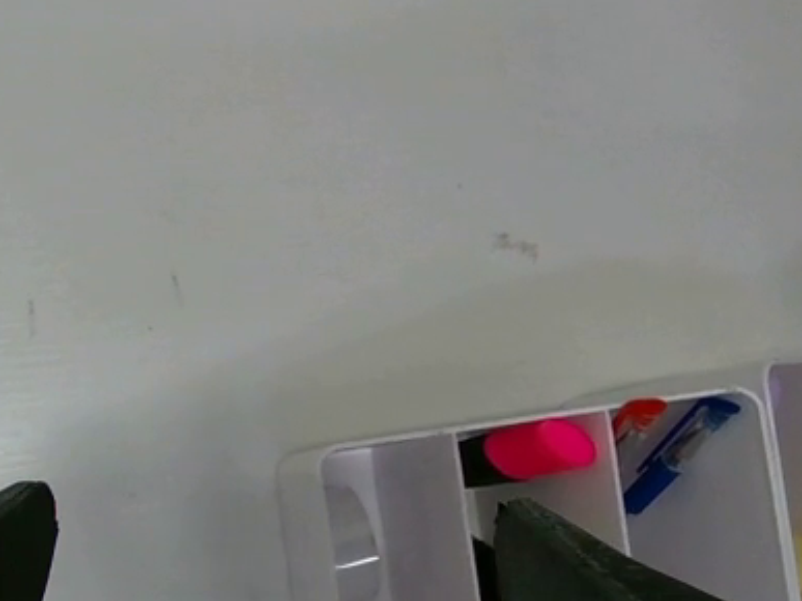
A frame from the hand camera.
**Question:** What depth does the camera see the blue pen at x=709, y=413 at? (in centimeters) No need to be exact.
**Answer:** Depth: 29 cm.

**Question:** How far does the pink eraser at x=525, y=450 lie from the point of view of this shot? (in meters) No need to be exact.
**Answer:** Around 0.30 m.

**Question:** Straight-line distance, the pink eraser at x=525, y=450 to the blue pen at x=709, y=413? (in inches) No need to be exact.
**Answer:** That's roughly 3 in.

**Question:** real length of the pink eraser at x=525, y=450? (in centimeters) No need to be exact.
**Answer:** Around 4 cm, longest side.

